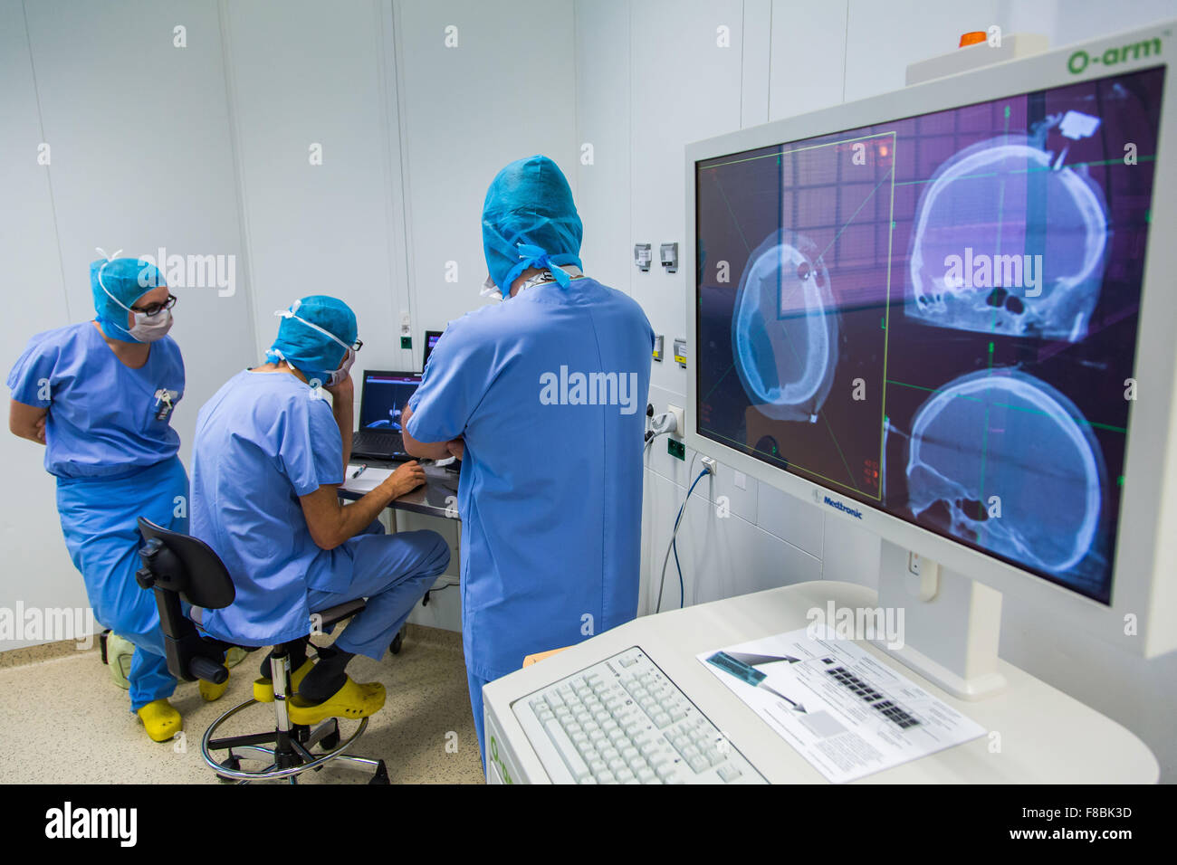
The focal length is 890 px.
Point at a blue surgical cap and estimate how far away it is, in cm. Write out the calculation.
Pixel: (530, 222)
Endpoints: (509, 294), (537, 156)
Apparent span = sqrt((537 - 509)^2 + (294 - 156)^2) = 141 px
Physical span ≈ 27.4 cm
Depth = focal length * physical span / apparent span = 890 * 27.4 / 141 = 173.0 cm
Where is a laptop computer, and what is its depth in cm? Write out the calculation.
Pixel: (383, 414)
Endpoints: (375, 458), (392, 371)
Apparent span = sqrt((392 - 375)^2 + (458 - 371)^2) = 89 px
Physical span ≈ 29.3 cm
Depth = focal length * physical span / apparent span = 890 * 29.3 / 89 = 293.0 cm
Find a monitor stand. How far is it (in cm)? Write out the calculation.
Pixel: (942, 622)
Endpoints: (883, 540), (995, 693)
Apparent span = sqrt((995 - 883)^2 + (693 - 540)^2) = 190 px
Physical span ≈ 23.1 cm
Depth = focal length * physical span / apparent span = 890 * 23.1 / 190 = 108.2 cm
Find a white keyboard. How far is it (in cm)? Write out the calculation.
Pixel: (626, 728)
Endpoints: (513, 703), (763, 778)
Apparent span = sqrt((763 - 513)^2 + (778 - 703)^2) = 261 px
Physical span ≈ 30.7 cm
Depth = focal length * physical span / apparent span = 890 * 30.7 / 261 = 104.7 cm
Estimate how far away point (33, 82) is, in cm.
271.9
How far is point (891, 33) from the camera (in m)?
1.43
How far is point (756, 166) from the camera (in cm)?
123.2
